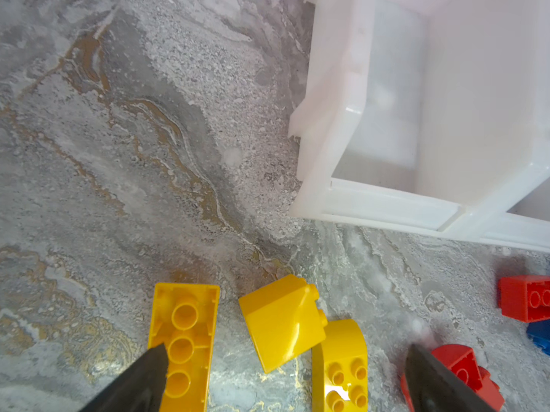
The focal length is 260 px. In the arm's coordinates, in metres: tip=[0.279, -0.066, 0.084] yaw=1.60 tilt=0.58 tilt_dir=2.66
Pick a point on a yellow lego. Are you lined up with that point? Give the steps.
Yellow lego: pixel (285, 318)
Spot straight below the gripper: (257, 317)
Offset right in the picture ≈ 0.016 m
Offset up in the picture ≈ -0.002 m
Picture right, in the arm's axes = (cos(yaw), sin(yaw)) = (cos(1.60), sin(1.60)) = (-0.029, 1.000)
Picture up, in the arm's axes = (-sin(yaw), cos(yaw)) = (-1.000, -0.029)
Move = offset right × picture right + offset up × picture up = 0.016 × (-0.029, 1.000) + (-0.002) × (-1.000, -0.029) = (0.002, 0.016) m
Goal = tip + move = (0.279, -0.066) + (0.002, 0.016) = (0.281, -0.050) m
Distance to move = √(0.002² + 0.016²) = 0.016 m
Lined up (within 0.02 m)? 0.016 < 0.02, so yes
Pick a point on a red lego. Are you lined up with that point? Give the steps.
Red lego: pixel (531, 295)
Spot straight below the gripper: (257, 317)
Offset right in the picture ≈ 0.235 m
Offset up in the picture ≈ -0.011 m, ignoring height (the point only appears above the landing spot because of the viewpoint)
Picture right, in the arm's axes = (cos(yaw), sin(yaw)) = (cos(1.60), sin(1.60)) = (-0.029, 1.000)
Picture up, in the arm's axes = (-sin(yaw), cos(yaw)) = (-1.000, -0.029)
Move = offset right × picture right + offset up × picture up = 0.235 × (-0.029, 1.000) + (-0.011) × (-1.000, -0.029) = (0.004, 0.235) m
Goal = tip + move = (0.279, -0.066) + (0.004, 0.235) = (0.283, 0.169) m
Distance to move = √(0.004² + 0.235²) = 0.235 m
Lined up (within 0.02 m)? 0.235 ≥ 0.02, so no
